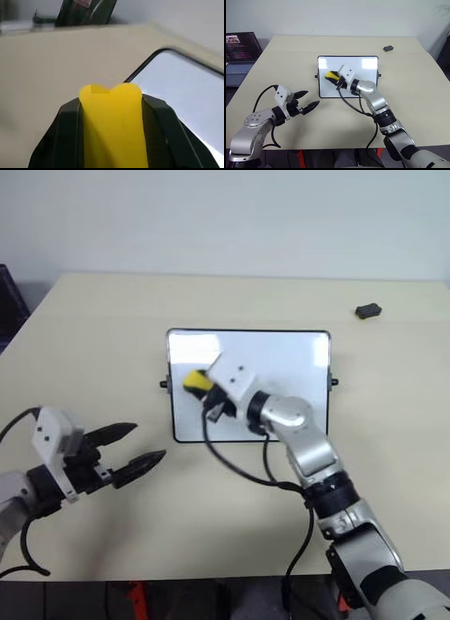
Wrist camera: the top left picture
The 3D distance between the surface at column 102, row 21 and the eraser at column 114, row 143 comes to eight hundred five millimetres.
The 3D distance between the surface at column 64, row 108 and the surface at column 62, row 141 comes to nineteen millimetres.
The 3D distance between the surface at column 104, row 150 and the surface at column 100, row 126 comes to nine millimetres.
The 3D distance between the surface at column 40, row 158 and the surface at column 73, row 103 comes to twenty-eight millimetres.
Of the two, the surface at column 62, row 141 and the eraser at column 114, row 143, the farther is the eraser at column 114, row 143.
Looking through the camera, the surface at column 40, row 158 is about sixty-four millimetres away.
